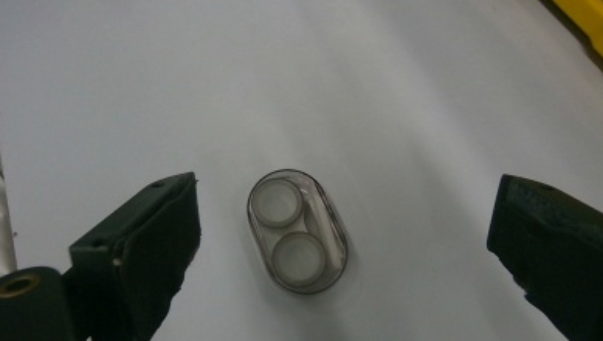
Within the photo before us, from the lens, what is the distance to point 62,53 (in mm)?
226

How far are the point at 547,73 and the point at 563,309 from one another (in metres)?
0.223

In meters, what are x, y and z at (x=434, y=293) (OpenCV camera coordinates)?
(0.070, 0.064, 0.173)

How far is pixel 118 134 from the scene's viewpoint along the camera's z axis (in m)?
0.204

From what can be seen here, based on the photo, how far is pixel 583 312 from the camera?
0.208 ft

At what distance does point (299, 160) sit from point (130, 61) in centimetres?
13.2

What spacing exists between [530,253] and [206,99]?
0.189m

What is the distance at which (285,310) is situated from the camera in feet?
0.552

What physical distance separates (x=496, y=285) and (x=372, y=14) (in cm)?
19.7

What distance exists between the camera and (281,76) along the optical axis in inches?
8.78

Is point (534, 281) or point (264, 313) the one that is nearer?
point (534, 281)

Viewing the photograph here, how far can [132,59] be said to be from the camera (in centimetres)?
22.5

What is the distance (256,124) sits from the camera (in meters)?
0.208

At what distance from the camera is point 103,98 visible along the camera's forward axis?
21.3 centimetres

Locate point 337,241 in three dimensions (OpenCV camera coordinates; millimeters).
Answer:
(18, 36, 170)

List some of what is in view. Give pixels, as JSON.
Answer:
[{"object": "small clear oval case", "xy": [296, 228]}]

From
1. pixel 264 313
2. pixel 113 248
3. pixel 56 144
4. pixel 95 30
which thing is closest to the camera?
pixel 113 248

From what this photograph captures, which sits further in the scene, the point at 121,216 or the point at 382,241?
the point at 382,241
